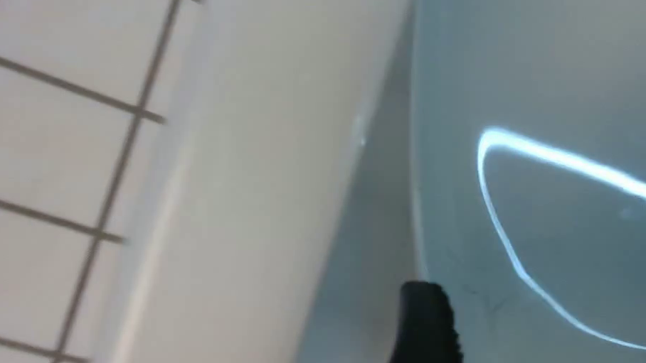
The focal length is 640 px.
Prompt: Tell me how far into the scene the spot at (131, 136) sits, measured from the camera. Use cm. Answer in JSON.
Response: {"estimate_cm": 19.0}

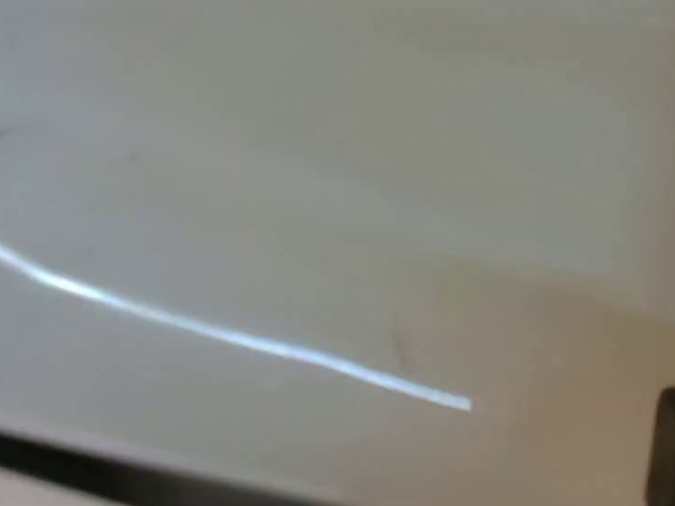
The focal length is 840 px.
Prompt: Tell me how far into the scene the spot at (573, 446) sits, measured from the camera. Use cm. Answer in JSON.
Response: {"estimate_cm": 13.5}

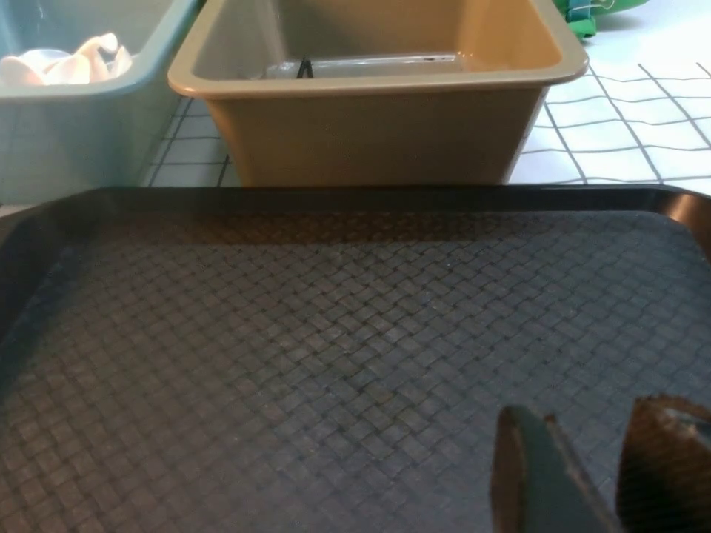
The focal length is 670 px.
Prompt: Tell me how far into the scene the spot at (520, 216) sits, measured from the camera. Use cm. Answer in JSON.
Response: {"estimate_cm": 41.3}

